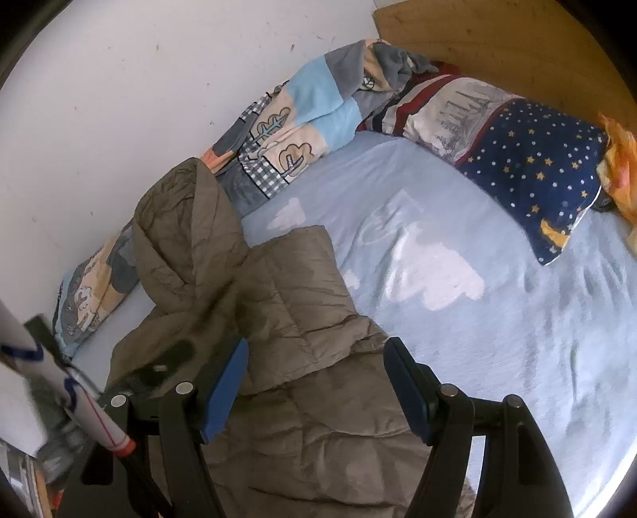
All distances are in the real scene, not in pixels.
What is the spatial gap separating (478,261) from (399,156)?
332 mm

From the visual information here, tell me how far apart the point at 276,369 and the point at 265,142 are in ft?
1.72

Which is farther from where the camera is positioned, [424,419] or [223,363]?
[223,363]

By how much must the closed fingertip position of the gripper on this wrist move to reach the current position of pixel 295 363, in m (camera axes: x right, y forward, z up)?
(-0.021, 0.114, -0.056)

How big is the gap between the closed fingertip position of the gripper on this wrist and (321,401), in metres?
0.12

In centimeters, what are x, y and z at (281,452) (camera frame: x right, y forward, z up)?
(-3.2, 19.2, -17.3)

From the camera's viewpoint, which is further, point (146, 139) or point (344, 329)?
point (146, 139)

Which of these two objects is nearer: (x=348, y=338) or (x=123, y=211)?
(x=348, y=338)

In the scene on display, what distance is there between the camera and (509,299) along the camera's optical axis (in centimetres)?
22.2

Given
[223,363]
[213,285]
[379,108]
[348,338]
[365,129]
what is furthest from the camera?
[365,129]

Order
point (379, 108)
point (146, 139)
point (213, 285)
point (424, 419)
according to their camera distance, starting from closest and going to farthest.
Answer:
point (424, 419) → point (213, 285) → point (379, 108) → point (146, 139)

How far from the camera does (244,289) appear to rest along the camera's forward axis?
1.074ft

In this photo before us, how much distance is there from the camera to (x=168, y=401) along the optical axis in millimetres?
63

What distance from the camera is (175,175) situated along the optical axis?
464 millimetres

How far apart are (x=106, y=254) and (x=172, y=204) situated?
1.659ft

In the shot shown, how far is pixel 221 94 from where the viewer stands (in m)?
0.74

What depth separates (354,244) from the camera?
1.225 ft

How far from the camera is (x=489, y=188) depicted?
32.1 centimetres

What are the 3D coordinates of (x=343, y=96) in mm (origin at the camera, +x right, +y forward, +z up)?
(70, 465, 424)

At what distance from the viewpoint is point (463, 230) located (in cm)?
30.6

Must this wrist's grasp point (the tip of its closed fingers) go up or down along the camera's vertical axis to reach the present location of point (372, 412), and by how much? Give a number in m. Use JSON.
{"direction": "down", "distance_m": 0.086}

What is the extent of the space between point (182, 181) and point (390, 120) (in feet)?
1.79

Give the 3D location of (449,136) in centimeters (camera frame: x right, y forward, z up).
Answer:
(29.6, 41.2, 30.4)

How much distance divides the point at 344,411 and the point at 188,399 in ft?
0.57

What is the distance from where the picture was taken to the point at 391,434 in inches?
6.63

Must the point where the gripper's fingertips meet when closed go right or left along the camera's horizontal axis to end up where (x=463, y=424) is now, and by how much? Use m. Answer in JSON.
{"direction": "right", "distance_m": 0.043}

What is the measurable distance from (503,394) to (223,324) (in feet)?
1.12
